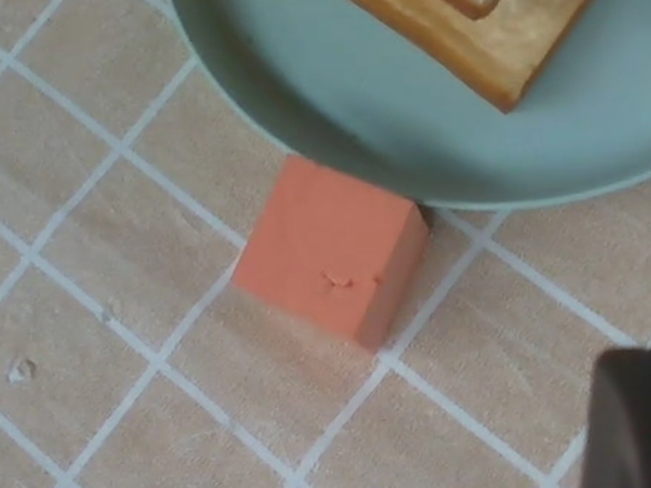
What's the minimum gripper opening that fits around the orange-red block?
A: 4 centimeters B: 3 centimeters
A
How far off is the orange-red block from whoever took this picture?
A: 19 centimeters B: 32 centimeters
B
